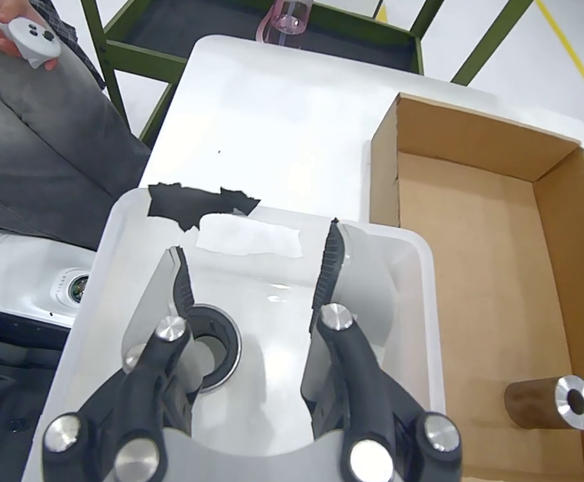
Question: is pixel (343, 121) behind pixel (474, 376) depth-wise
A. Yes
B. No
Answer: A. Yes

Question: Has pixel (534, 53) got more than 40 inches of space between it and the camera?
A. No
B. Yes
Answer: B. Yes

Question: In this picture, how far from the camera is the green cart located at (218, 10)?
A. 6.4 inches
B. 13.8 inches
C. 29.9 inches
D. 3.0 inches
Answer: C. 29.9 inches

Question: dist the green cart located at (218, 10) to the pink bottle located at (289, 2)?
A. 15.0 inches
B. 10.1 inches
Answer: B. 10.1 inches

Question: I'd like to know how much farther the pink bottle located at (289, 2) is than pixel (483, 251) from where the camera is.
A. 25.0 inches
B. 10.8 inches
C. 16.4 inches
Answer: B. 10.8 inches

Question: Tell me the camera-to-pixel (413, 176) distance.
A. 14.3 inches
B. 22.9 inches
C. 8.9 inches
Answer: A. 14.3 inches

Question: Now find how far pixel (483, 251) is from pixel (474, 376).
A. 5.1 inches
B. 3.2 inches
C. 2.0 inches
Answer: A. 5.1 inches

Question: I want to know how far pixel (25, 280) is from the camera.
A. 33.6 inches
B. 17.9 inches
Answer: B. 17.9 inches

